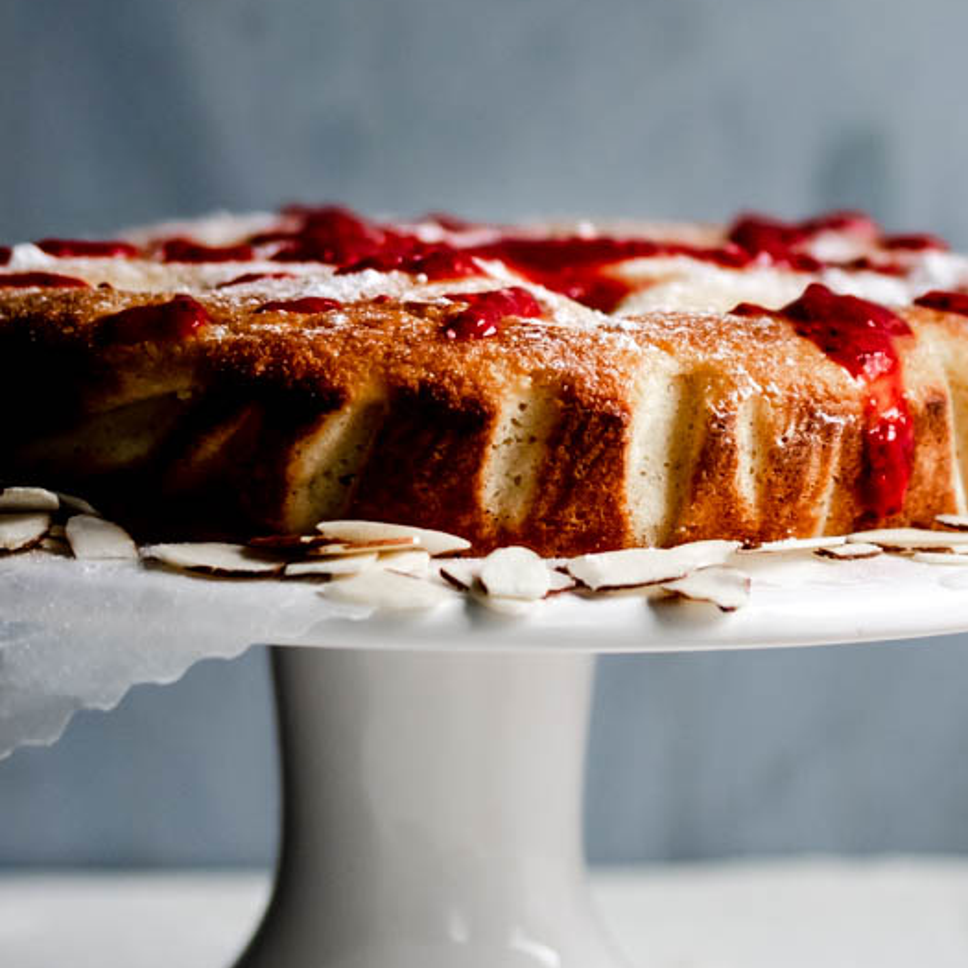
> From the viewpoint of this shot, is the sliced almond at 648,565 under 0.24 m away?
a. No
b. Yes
a
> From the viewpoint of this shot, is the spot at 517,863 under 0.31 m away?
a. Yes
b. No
b
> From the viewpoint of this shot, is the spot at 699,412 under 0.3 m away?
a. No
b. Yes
a
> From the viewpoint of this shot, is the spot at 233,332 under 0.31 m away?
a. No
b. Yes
a
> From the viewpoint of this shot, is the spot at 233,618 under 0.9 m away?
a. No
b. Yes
b
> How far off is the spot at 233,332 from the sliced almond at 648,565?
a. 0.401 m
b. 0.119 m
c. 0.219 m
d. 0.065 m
d
